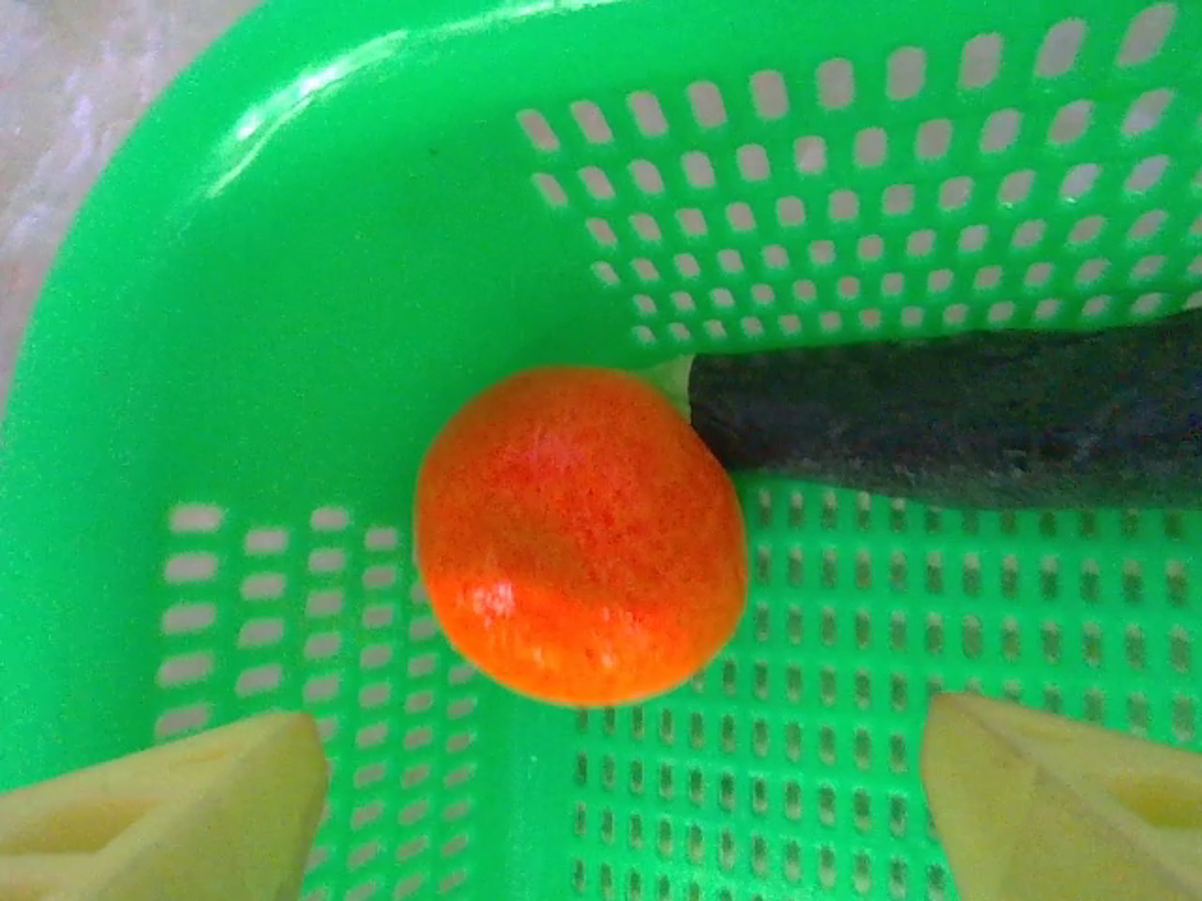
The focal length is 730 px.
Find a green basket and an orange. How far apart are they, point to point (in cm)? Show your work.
Green basket: pixel (320, 207), depth ≈ 10.0 cm
Orange: pixel (579, 532), depth ≈ 11.4 cm
Offset across the image ≈ 5.8 cm
Depth offset = 11.4 - 10.0 = 1.4 cm
Distance = √(offset across the image² + depth offset²) = √(5.8² + 1.4²) = 6.0 cm
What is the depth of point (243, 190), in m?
0.093
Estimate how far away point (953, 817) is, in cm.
8.6
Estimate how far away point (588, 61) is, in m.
0.082
